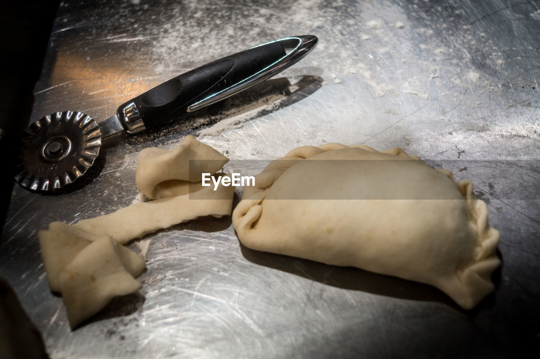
How far does the fluted cutting wheel near (x=57, y=151) lie from the point of view of this shot, in cm? Leave out the unit.
=> 25.9
I'd like the distance from the camera to the pastry wheel cutter near (x=151, y=108). Give it in cm. Leave out the unit.
=> 26.2
Distance of the folded dough piece near (x=377, y=225) from camera < 30 cm? Yes or no?
=> Yes.
What's the range from the camera to the spot at (x=416, y=178), in cm? Leave out the unit.
=> 21.8
depth of the black rubber handle near (x=201, y=84)
Give it in cm. Leave out the unit.
=> 26.3
Estimate the distance from the camera to the spot at (x=182, y=94). Give it in cm. Leave out the unit.
=> 26.2
